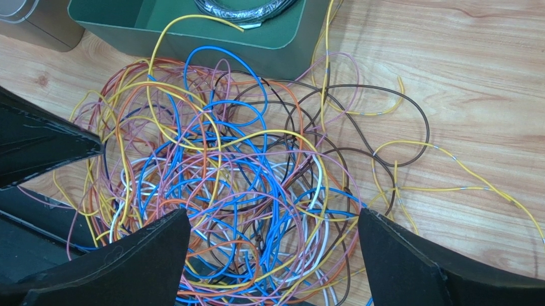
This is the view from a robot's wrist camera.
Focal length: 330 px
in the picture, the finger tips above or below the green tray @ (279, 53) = below
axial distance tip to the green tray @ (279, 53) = 134 mm
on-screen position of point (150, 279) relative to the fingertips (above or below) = below
